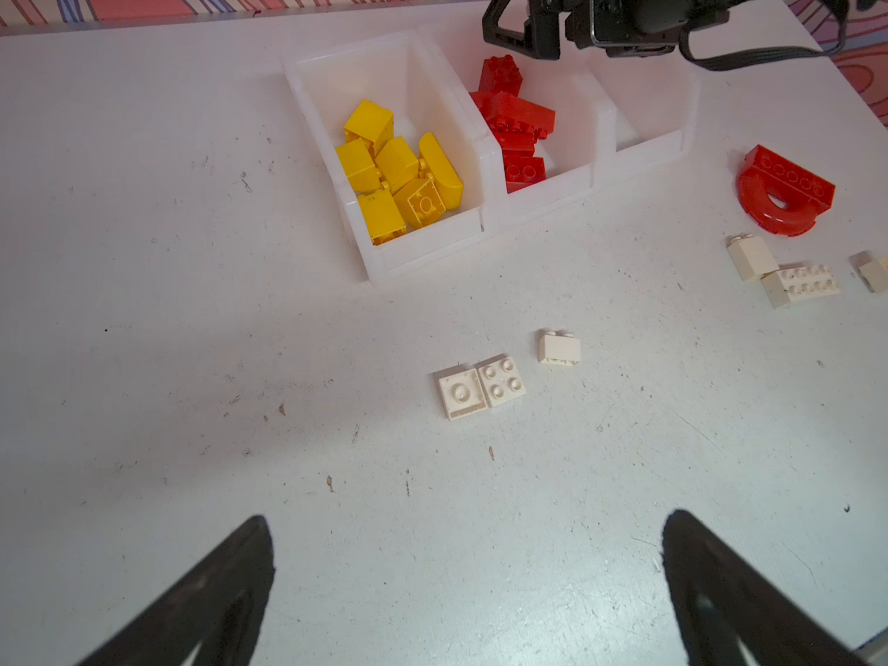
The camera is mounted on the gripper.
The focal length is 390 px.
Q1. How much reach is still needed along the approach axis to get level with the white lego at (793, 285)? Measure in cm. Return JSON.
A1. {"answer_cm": 29.4}

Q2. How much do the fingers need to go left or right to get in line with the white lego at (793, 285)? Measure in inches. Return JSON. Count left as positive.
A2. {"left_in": -13.0}

